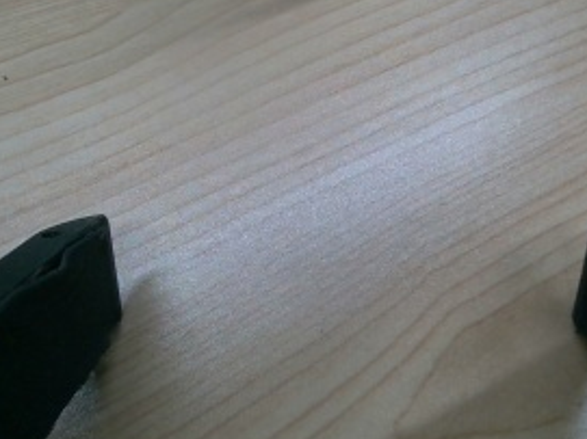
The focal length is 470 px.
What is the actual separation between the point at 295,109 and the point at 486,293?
62 mm

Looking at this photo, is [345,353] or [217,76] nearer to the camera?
[345,353]

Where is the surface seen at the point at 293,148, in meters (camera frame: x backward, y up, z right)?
(-0.114, 0.017, 0.000)

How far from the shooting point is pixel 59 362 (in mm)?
69

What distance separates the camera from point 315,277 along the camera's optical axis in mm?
100

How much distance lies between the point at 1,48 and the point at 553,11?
0.513 feet

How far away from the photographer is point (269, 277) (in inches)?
3.95

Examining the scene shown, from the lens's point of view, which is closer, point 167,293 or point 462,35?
point 167,293

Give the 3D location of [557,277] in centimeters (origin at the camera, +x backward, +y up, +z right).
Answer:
(-10.0, -1.2, 5.6)

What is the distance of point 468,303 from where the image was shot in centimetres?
9.8

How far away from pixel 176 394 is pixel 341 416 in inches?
1.24

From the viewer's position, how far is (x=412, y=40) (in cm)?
12.9

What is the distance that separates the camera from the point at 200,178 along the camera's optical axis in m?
0.110

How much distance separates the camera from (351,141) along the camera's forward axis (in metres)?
0.114

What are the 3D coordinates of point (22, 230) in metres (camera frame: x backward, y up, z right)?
(-0.105, -0.002, -0.060)

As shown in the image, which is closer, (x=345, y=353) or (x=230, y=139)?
(x=345, y=353)

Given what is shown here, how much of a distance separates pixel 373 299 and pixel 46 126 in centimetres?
9.0

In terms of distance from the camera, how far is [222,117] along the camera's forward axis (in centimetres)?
11.8

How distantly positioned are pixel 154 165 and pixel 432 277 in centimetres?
6.8

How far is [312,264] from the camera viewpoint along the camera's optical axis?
0.101 metres

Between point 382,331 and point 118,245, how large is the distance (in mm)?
59
